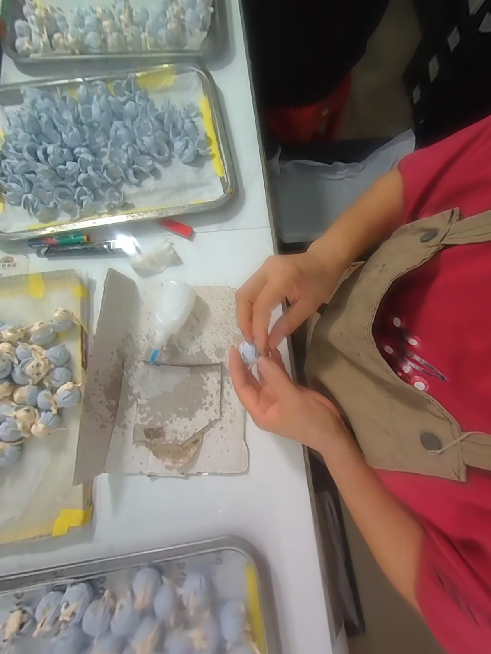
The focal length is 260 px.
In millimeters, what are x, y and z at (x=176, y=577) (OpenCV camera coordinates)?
(-74, 270, 276)

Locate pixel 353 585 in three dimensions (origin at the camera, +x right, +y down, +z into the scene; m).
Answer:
(0.389, 0.929, 0.923)

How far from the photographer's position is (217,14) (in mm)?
435

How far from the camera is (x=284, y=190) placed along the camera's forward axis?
783mm

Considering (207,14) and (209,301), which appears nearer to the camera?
(209,301)

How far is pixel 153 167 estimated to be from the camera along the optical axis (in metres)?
0.378

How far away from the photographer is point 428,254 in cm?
20.7

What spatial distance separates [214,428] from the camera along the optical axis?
312 mm

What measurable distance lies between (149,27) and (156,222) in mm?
339

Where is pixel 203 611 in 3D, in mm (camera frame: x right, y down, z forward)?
(-43, 290, 261)

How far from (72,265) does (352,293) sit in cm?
36.4

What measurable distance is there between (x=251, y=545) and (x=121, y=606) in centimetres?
14.2

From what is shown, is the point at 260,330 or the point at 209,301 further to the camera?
the point at 209,301

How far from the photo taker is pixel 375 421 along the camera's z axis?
0.730 ft

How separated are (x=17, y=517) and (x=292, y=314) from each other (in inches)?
15.04

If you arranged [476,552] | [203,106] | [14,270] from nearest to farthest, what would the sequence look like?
[476,552]
[14,270]
[203,106]

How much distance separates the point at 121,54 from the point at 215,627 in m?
0.793

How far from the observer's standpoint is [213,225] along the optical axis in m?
0.370

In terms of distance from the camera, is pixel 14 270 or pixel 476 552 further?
pixel 14 270

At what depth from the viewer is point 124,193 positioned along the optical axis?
0.372 metres

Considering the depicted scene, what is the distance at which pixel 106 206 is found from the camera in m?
0.363

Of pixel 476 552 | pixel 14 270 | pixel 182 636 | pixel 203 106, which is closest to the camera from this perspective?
pixel 476 552

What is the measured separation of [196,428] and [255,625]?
8.06 inches
